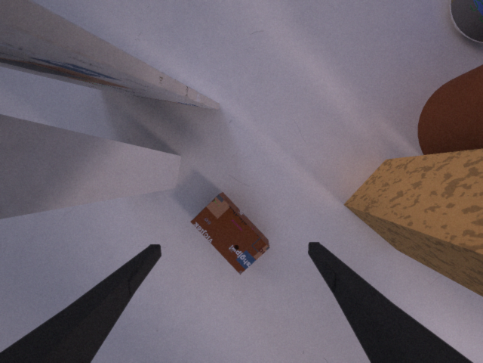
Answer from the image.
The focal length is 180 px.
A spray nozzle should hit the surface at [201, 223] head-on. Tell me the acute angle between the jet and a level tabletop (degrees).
90
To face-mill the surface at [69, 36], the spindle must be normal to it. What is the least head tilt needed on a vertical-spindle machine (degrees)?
90
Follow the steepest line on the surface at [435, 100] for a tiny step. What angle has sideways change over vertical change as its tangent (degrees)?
0
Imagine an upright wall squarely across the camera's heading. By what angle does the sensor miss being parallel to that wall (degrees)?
85
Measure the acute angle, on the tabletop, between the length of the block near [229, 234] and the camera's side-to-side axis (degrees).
46
